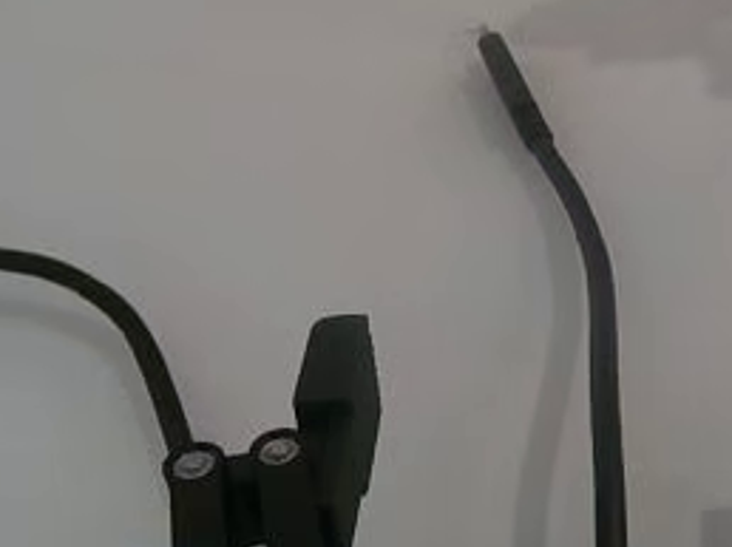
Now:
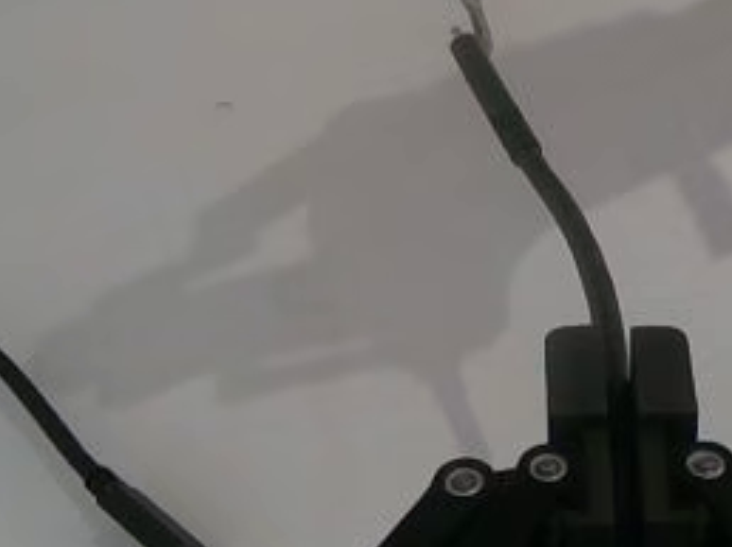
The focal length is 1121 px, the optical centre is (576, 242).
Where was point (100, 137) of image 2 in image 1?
[326, 42]
